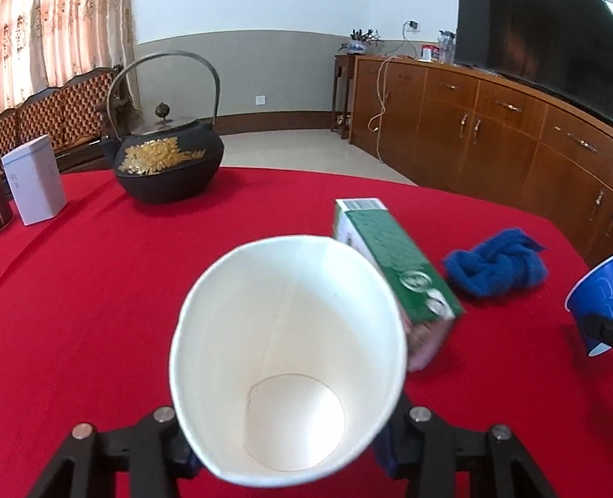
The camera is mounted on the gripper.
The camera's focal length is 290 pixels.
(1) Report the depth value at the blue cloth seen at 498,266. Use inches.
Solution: 8.1 in
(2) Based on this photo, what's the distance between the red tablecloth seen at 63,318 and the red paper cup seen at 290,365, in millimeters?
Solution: 205 mm
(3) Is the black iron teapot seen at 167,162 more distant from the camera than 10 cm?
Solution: yes
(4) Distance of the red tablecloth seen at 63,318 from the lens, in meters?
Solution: 0.175 m
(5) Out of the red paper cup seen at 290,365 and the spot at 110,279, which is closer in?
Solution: the red paper cup seen at 290,365
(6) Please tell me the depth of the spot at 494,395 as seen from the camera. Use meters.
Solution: 0.145 m
